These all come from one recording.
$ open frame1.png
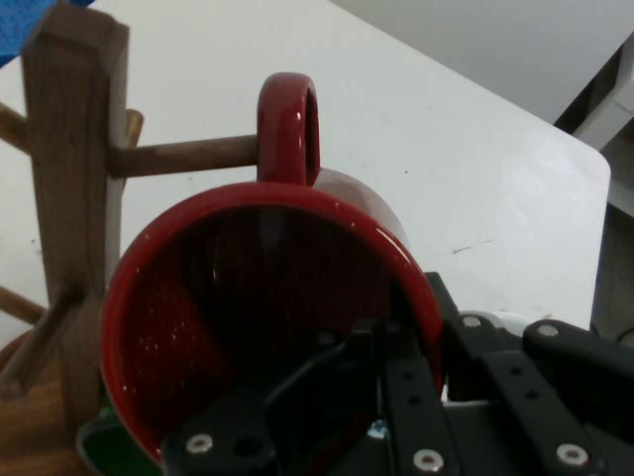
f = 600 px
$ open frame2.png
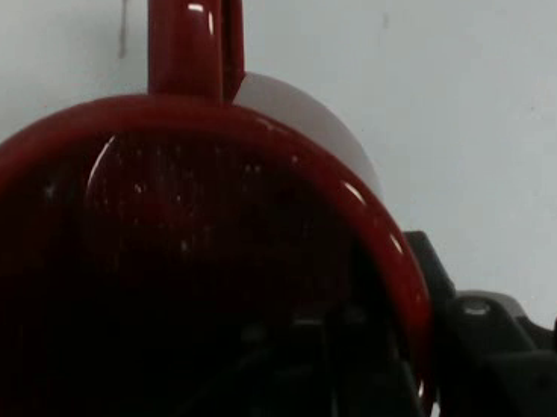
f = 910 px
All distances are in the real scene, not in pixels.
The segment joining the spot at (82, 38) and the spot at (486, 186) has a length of 6 in.
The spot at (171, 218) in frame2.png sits 9 in from the camera.
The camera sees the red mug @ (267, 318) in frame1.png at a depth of 9 in.
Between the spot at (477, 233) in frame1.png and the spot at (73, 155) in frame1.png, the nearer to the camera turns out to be the spot at (73, 155) in frame1.png.
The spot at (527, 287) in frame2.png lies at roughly 13 in from the camera.
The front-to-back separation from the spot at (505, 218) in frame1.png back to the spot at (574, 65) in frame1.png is 17 in.
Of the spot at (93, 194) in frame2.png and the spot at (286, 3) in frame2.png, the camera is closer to the spot at (93, 194) in frame2.png.
